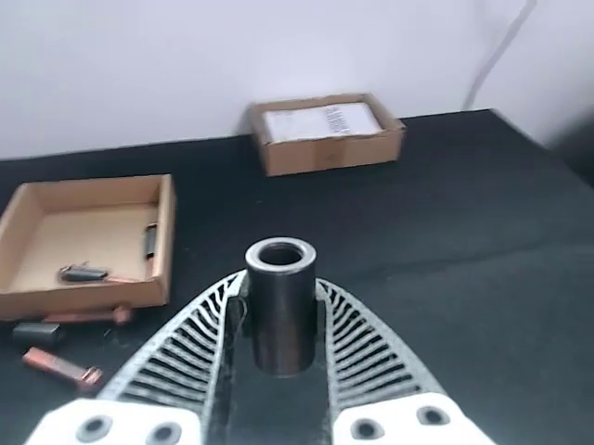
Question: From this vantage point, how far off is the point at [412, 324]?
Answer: 14.9 inches

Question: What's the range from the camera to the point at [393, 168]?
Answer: 22.0 inches

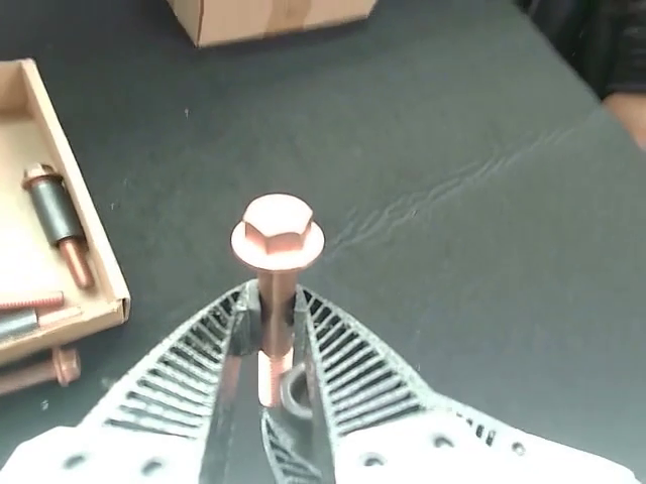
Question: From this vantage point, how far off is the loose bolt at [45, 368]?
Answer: 9.8 inches

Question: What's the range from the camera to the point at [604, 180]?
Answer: 20.0 inches

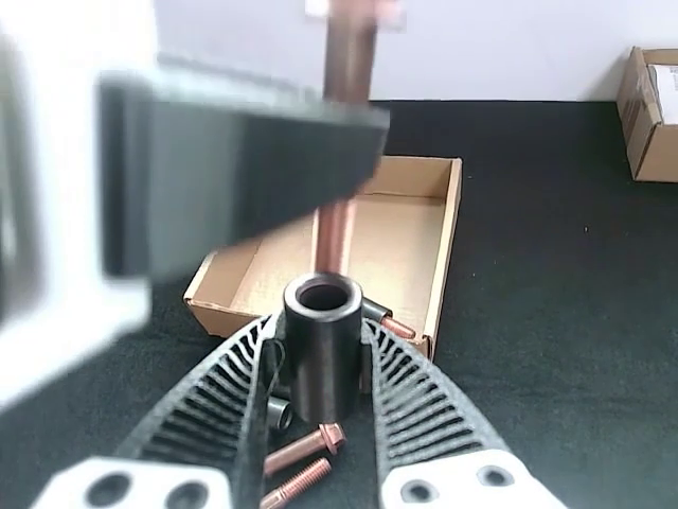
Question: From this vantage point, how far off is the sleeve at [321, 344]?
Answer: 4.4 inches

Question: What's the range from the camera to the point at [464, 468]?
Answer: 3.1 inches

